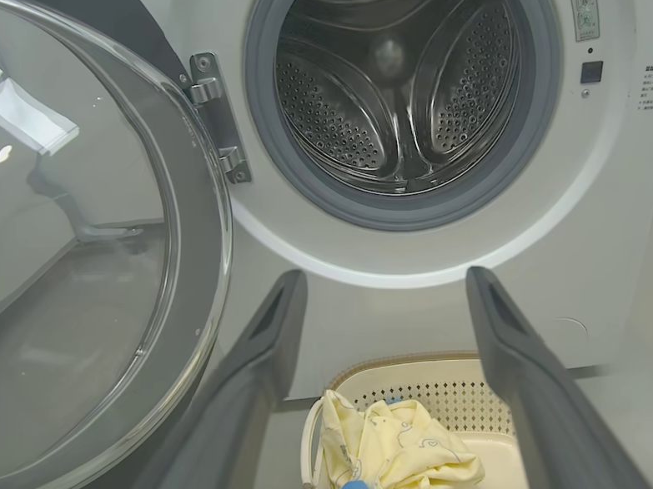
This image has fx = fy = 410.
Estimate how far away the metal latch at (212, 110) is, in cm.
41.6
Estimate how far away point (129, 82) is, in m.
0.275
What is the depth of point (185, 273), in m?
0.334
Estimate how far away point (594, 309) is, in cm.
55.3
